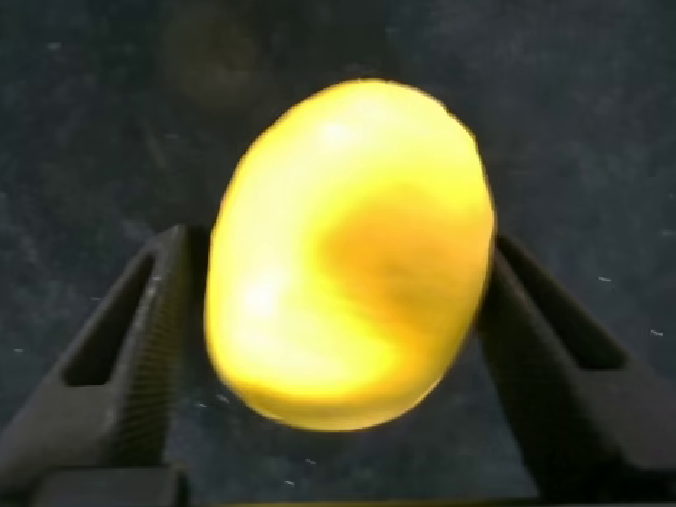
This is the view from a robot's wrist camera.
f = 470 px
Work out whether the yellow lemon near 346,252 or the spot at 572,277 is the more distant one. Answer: The spot at 572,277, by depth.
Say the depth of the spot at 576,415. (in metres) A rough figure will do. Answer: The camera is 0.07 metres from the spot at 576,415.
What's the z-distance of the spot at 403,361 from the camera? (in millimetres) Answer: It's about 89 millimetres away.
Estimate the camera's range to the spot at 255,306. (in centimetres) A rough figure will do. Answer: About 8 centimetres.
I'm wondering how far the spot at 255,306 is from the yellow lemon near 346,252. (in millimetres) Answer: Around 18 millimetres, point to point.
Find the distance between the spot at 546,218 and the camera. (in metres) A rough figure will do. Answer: 0.17 metres from the camera.
